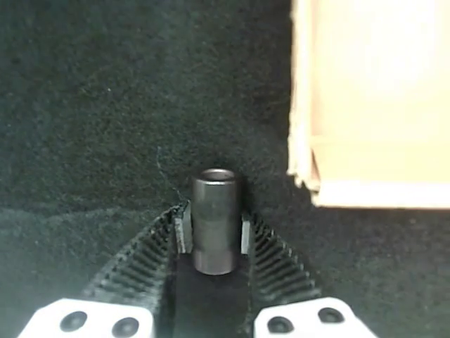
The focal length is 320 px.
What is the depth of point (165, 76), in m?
0.124
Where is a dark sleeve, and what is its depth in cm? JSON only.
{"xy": [214, 220], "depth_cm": 11.8}
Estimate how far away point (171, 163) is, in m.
0.135
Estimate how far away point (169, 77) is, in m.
0.124
